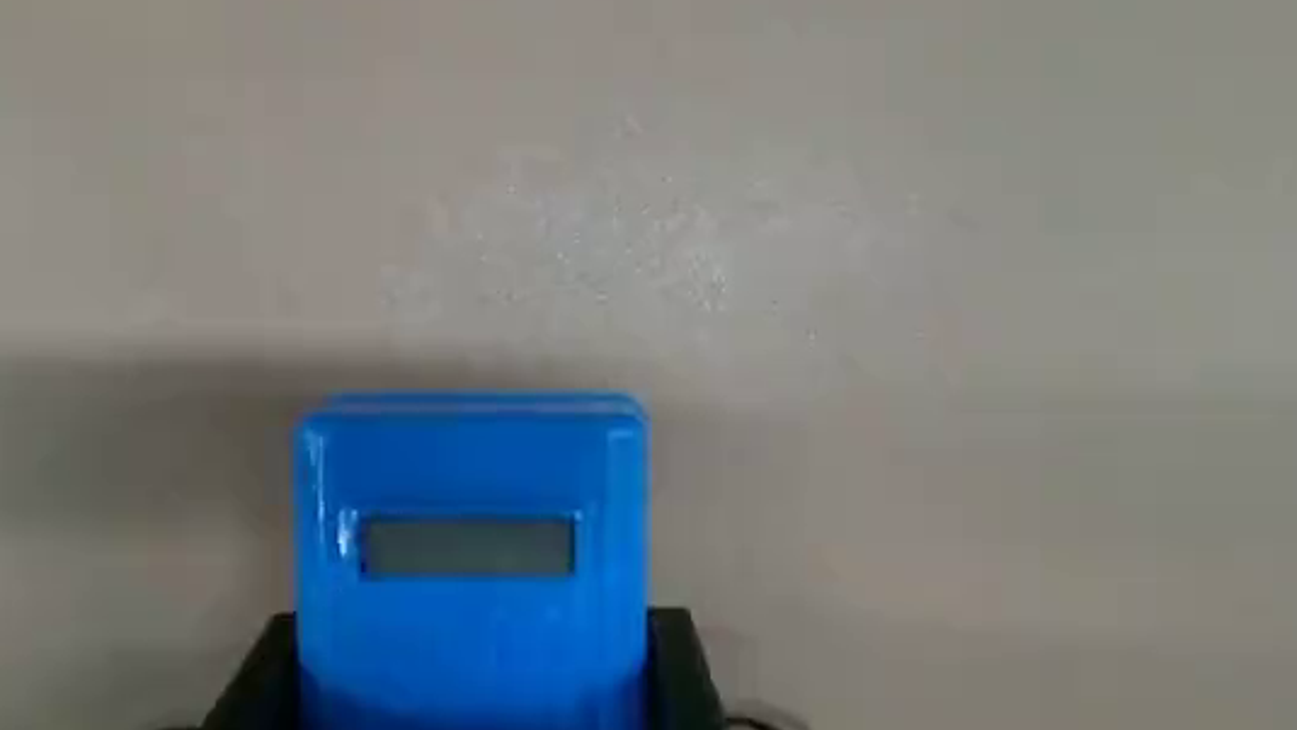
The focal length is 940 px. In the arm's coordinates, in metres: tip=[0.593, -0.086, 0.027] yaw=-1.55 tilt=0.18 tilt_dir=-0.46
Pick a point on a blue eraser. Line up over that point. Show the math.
Blue eraser: pixel (473, 580)
Where the gripper would land: (487, 643)
Error right in the picture ~ -0.002 m
Error up in the picture ~ 0.016 m
Picture right, in the arm's axes = (cos(yaw), sin(yaw)) = (cos(-1.55), sin(-1.55)) = (0.021, -1.000)
Picture up, in the arm's axes = (-sin(yaw), cos(yaw)) = (1.000, 0.021)
Move = error right * picture right + error up * picture up = -0.002 * (0.021, -1.000) + 0.016 * (1.000, 0.021) = (0.016, 0.002) m
Target = tip + move = (0.593, -0.086) + (0.016, 0.002) = (0.609, -0.084) m
Distance to move = sqrt(0.016**2 + 0.002**2) = 0.016 m
Lined up before moving (within 0.02 m)? 0.016 < 0.02, so yes
